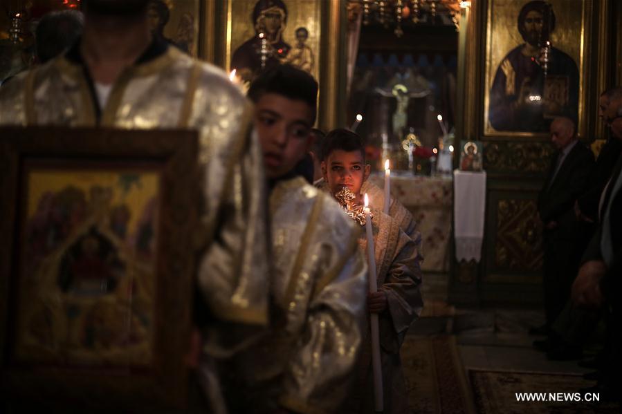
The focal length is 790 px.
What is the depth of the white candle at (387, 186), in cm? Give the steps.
Edges: (387, 158), (386, 214)
Actual size ≈ 22.6 cm
Size in pixels = √((387 - 386)² + (214 - 158)²) = 56 px
Depth = focal length × actual size / size in pixels = 790 × 22.6 / 56 = 318.8 cm
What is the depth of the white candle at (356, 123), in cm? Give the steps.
Edges: (361, 114), (353, 131)
Actual size ≈ 31.2 cm
Size in pixels = √((361 - 353)² + (131 - 114)²) = 19 px
Depth = focal length × actual size / size in pixels = 790 × 31.2 / 19 = 1297.3 cm
